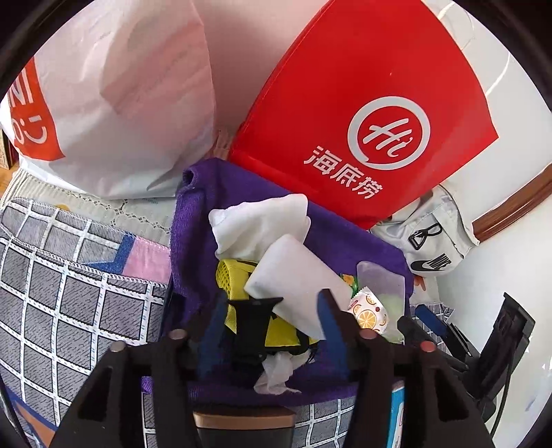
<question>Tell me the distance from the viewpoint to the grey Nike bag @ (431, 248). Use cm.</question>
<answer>The grey Nike bag @ (431, 248) has a depth from the camera of 30.3 cm.</answer>
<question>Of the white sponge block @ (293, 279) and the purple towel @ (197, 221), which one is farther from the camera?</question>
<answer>As for the purple towel @ (197, 221) and the white sponge block @ (293, 279), the farther away is the purple towel.</answer>
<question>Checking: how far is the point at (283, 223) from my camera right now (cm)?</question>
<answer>From the lens, the point at (283, 223) is about 17.2 cm away.</answer>
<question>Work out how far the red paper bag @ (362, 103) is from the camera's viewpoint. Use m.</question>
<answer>The z-distance from the camera to the red paper bag @ (362, 103) is 0.134 m.</answer>
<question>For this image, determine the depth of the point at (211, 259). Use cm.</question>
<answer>From where the picture was taken, the point at (211, 259) is about 18.5 cm away.</answer>
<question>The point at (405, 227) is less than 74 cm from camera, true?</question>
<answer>yes</answer>
